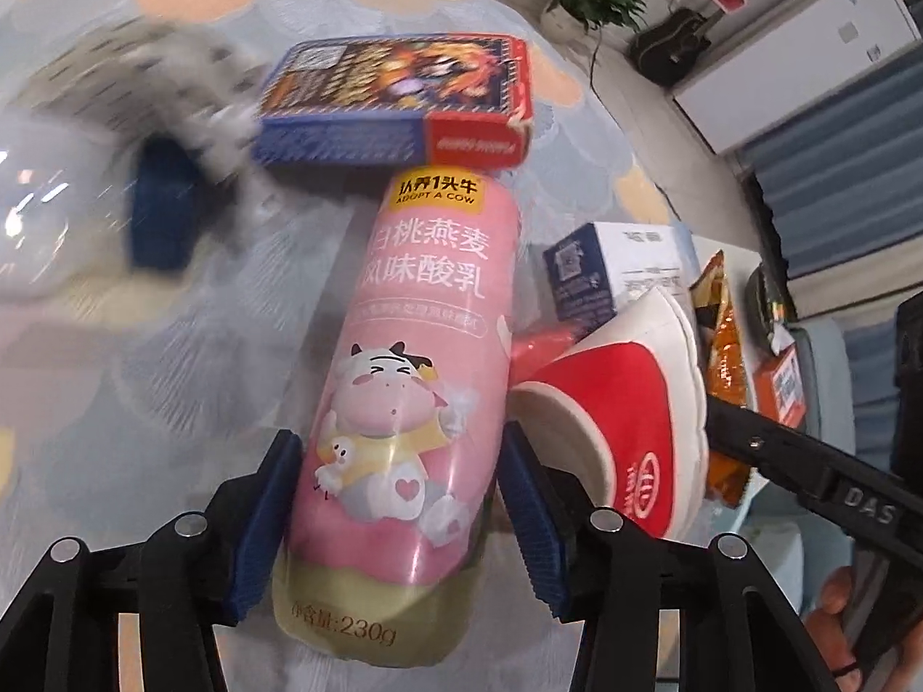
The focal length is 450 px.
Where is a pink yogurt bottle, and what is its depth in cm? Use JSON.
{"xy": [374, 577], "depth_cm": 8.0}
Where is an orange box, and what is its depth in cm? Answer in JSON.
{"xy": [778, 381], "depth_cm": 85.6}
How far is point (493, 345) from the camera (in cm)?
10.7
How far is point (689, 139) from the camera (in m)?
1.96
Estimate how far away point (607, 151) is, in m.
0.23
